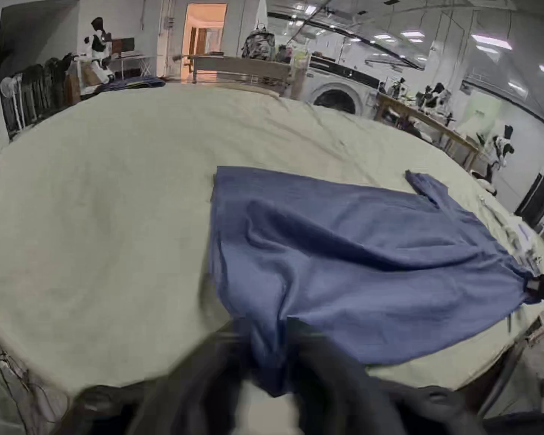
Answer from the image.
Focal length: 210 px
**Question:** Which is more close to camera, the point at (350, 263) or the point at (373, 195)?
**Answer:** The point at (350, 263)

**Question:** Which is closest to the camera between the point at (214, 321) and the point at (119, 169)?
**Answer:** The point at (214, 321)

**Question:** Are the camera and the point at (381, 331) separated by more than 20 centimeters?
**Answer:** No

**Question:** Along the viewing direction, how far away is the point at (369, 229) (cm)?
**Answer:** 22.2 centimeters

